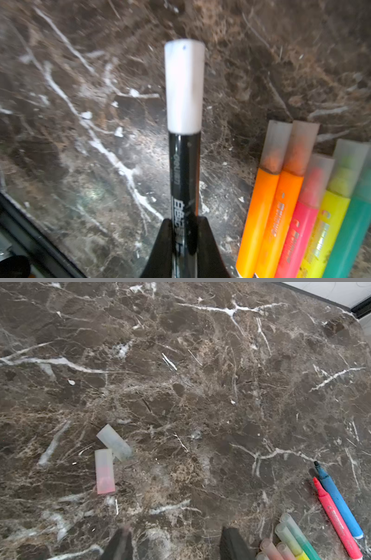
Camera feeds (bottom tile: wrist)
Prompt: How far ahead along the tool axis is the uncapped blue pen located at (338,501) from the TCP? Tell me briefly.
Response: Something like 20.1 cm.

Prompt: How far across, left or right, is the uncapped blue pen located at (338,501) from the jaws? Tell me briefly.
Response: Around 24.2 cm to the right.

